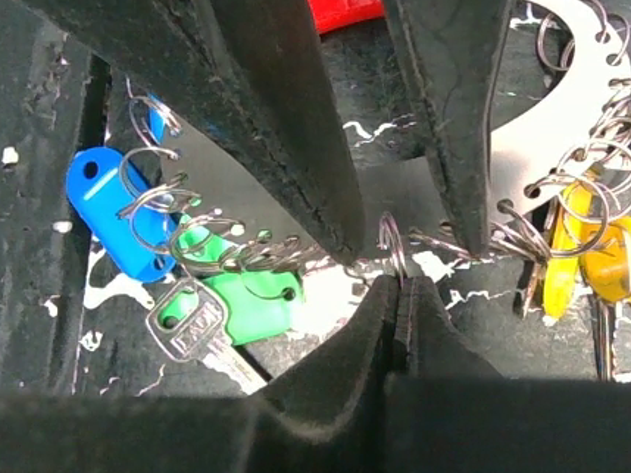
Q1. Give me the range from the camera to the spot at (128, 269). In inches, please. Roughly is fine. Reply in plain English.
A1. Relative to the camera, the spot at (128, 269) sits at a depth of 8 inches.

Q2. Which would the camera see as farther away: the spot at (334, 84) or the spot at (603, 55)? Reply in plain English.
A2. Depth comparison of the spot at (334, 84) and the spot at (603, 55): the farther is the spot at (334, 84).

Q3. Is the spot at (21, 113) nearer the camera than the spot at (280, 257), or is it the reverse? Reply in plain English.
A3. Of the spot at (21, 113) and the spot at (280, 257), nearest the camera position is the spot at (280, 257).

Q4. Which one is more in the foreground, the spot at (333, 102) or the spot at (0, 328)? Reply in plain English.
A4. Looking at the spot at (333, 102) and the spot at (0, 328), what sits nearer the lens is the spot at (333, 102).

